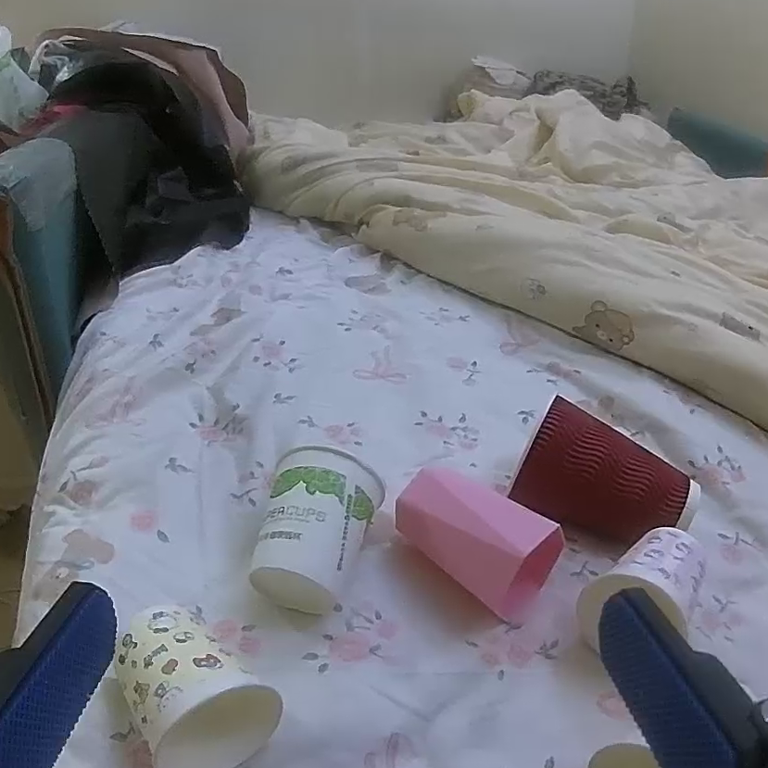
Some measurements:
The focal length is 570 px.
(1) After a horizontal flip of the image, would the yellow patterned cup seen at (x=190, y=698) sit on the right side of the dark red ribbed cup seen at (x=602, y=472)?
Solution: yes
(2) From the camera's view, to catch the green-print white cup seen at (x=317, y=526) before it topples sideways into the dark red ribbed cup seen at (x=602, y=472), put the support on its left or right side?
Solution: right
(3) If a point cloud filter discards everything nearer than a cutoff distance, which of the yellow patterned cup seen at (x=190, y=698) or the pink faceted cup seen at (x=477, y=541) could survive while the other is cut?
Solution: the pink faceted cup
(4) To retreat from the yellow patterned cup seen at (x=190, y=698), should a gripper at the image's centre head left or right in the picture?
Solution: right
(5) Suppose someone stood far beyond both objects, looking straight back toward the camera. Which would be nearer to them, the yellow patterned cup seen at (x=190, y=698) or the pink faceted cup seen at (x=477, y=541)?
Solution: the pink faceted cup
